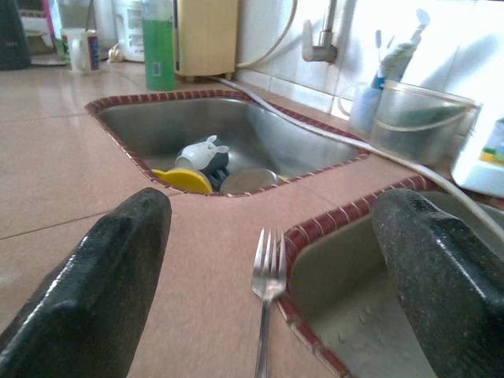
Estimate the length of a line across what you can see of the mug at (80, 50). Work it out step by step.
Physical span ≈ 7.5 cm
Edge pixels: (63, 50), (98, 50)
Span in pixels = 98 − 63 = 35 px
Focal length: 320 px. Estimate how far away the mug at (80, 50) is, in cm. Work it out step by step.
Depth = focal length × physical span / span in pixels = 320 × 7.5 / 35 = 68.6 cm
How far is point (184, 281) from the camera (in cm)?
20.8
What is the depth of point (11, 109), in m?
0.48
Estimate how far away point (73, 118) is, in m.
0.46
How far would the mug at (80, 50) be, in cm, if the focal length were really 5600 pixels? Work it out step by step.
Depth = focal length × physical span / span in pixels = 5600 × 7.5 / 35 = 1200.0 cm
